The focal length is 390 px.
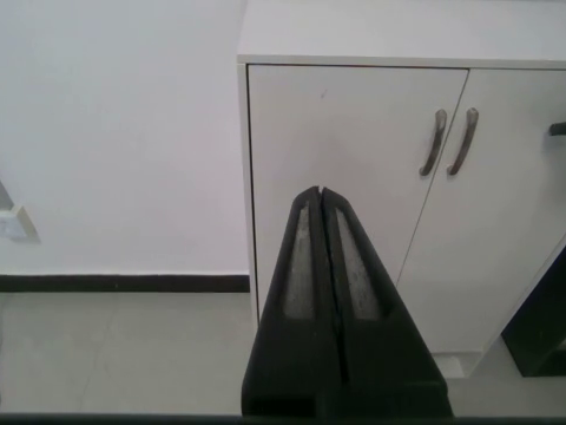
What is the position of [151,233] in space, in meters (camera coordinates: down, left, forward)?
(0.050, 0.321, 0.947)

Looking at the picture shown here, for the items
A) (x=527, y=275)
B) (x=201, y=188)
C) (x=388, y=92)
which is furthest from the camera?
(x=201, y=188)

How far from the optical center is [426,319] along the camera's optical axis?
74.5 cm

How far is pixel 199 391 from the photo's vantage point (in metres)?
0.90

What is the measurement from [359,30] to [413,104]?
0.11m

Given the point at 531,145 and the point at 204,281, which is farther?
the point at 204,281

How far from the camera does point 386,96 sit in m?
0.43

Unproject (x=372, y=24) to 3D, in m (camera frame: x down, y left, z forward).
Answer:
(-0.229, -0.108, 0.470)

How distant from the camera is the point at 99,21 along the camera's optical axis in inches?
25.01

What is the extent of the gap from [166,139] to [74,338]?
1.938 feet

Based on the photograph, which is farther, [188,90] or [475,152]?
[188,90]

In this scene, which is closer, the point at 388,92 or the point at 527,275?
the point at 388,92

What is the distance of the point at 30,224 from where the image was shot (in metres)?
0.92

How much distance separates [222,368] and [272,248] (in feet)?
1.64

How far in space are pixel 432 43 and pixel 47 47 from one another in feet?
2.02

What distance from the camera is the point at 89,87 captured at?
0.70m

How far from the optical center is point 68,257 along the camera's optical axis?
998 mm

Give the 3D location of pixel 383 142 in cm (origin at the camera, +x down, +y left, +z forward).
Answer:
(-8.6, -12.3, 47.1)

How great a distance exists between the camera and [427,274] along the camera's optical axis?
653mm

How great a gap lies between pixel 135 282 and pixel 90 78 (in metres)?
0.56

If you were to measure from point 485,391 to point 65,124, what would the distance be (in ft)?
3.62

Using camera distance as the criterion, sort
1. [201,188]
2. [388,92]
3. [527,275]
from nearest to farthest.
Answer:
[388,92] < [527,275] < [201,188]

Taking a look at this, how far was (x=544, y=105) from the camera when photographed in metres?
0.45
